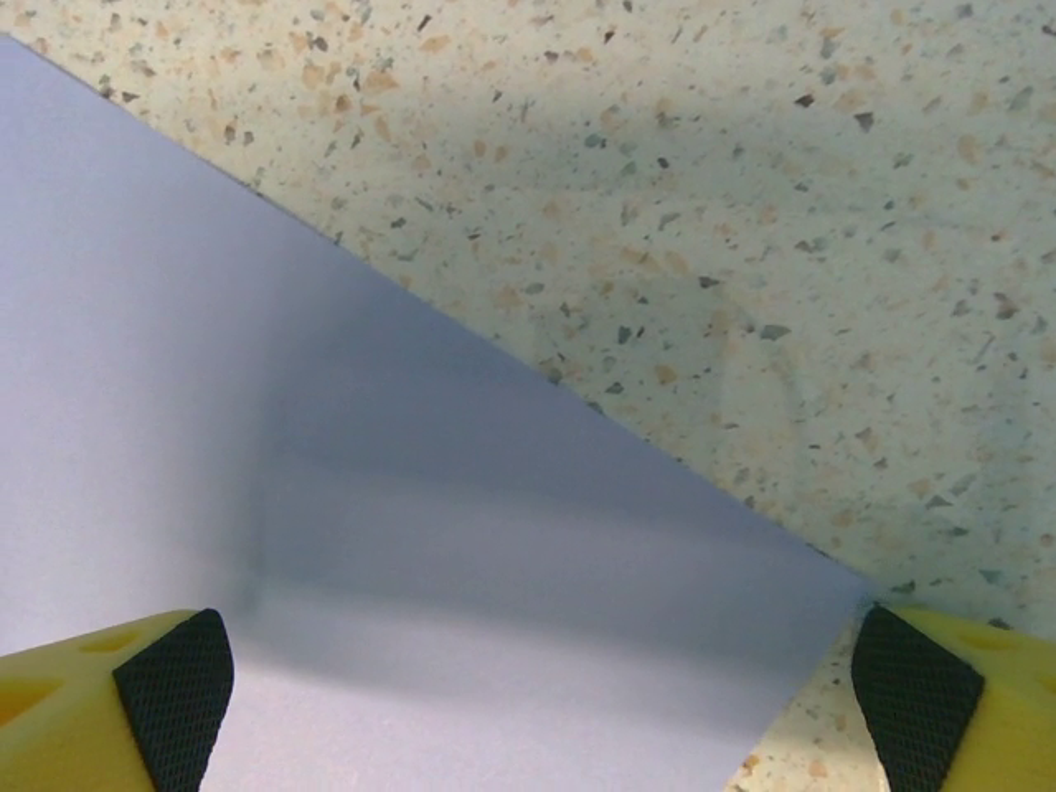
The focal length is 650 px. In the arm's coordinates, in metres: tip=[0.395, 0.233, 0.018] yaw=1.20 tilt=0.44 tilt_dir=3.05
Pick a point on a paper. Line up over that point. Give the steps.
Paper: at (474, 589)
Spot straight below the gripper: (545, 624)
Gap right in the image: about -0.011 m
Gap up in the image: about 0.004 m
Image right, in the arm's axes = (cos(yaw), sin(yaw)) = (cos(1.20), sin(1.20)) = (0.362, 0.932)
Image up, in the arm's axes = (-sin(yaw), cos(yaw)) = (-0.932, 0.362)
Move = gap right * image right + gap up * image up = -0.011 * (0.362, 0.932) + 0.004 * (-0.932, 0.362) = (-0.008, -0.009) m
Goal = tip + move = (0.395, 0.233) + (-0.008, -0.009) = (0.387, 0.224) m
Length of the move = sqrt((-0.008)^2 + (-0.009)^2) = 0.012 m
Already lined up (within 0.02 m)? 0.012 < 0.02, so yes
